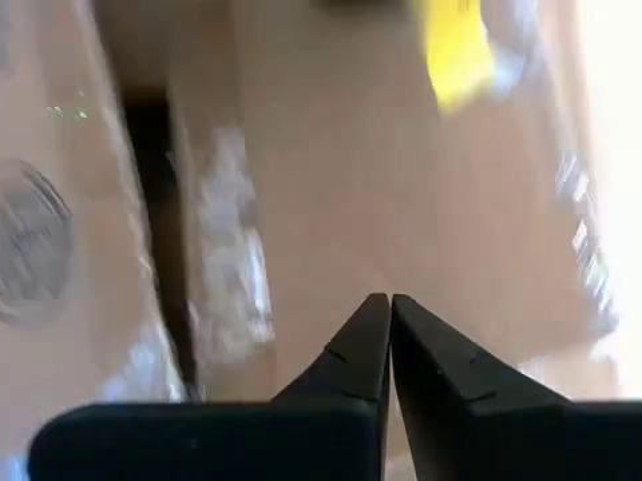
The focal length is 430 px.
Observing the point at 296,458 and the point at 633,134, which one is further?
the point at 633,134

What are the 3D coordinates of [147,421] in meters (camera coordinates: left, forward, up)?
(0.014, 0.035, -0.014)

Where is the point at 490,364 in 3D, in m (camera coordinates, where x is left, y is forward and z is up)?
(-0.027, 0.067, -0.020)

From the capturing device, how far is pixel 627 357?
26.2 centimetres

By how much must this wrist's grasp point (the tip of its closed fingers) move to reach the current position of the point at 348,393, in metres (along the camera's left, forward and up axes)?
(0.014, -0.048, -0.003)

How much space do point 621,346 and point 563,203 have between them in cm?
9.7

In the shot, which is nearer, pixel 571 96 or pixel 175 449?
pixel 175 449

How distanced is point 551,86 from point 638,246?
0.119 m

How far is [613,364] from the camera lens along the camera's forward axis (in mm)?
256

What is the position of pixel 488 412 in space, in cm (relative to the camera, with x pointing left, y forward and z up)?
(-2.1, 5.3, -2.2)

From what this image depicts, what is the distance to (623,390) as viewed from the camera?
0.256 metres

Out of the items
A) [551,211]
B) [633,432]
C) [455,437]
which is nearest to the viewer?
[633,432]

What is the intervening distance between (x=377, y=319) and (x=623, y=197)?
0.266 meters

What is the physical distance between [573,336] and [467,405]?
0.801 feet

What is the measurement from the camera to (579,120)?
0.276 metres

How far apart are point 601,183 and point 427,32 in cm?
14.8

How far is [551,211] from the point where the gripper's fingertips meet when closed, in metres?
0.203

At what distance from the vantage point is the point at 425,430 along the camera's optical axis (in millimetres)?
74

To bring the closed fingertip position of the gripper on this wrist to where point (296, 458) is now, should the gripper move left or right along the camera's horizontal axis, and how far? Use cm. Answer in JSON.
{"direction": "left", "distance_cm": 2.0}

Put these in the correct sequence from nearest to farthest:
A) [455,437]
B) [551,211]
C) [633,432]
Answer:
[633,432] → [455,437] → [551,211]

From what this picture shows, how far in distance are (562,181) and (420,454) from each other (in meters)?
0.244

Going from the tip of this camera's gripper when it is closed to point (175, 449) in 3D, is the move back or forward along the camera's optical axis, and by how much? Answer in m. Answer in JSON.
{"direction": "back", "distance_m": 0.073}

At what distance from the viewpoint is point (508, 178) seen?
0.261 meters

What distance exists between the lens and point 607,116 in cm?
27.7

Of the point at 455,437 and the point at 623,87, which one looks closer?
the point at 455,437

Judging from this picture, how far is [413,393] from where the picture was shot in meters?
0.080

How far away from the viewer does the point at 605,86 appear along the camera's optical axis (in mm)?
280
